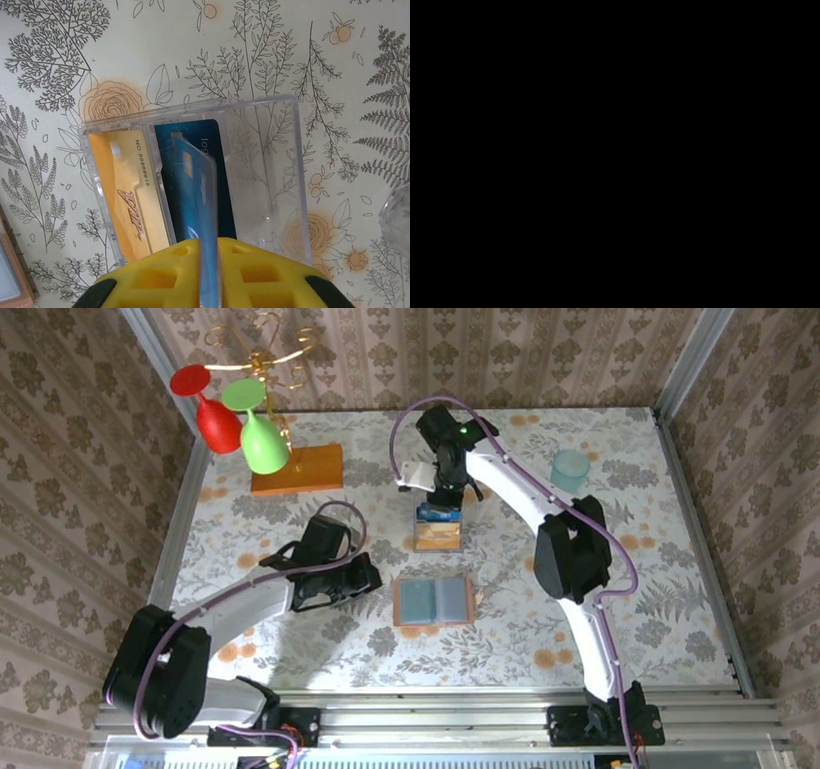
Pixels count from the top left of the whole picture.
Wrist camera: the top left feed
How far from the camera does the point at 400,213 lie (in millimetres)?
196

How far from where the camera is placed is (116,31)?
15.2 centimetres

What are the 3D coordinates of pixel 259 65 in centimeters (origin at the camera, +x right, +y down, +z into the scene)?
(3.5, -6.0, 16.8)

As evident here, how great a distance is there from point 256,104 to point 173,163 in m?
0.079

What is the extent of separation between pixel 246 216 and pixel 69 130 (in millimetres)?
136

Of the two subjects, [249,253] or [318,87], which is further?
[318,87]

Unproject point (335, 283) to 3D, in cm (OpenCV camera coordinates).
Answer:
(11.2, 11.3, 21.5)

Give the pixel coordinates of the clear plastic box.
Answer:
[269, 106]

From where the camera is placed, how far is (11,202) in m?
0.164

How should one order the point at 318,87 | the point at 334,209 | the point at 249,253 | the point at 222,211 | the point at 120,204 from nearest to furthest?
the point at 249,253 → the point at 222,211 → the point at 120,204 → the point at 318,87 → the point at 334,209

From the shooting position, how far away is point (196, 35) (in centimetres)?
15.9

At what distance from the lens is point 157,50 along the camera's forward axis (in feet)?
0.517

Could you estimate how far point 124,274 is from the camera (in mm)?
65

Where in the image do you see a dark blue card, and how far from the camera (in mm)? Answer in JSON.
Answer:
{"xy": [221, 173], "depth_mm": 118}

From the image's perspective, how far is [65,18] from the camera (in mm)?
147

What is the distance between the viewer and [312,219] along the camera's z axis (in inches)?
7.81

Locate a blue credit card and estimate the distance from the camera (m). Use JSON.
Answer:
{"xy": [198, 192], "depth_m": 0.116}

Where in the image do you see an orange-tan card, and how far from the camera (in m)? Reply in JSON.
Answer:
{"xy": [131, 199], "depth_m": 0.143}

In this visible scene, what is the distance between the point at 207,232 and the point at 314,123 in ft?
0.390

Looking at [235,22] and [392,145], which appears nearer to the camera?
[235,22]

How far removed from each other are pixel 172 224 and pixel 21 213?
0.368 feet
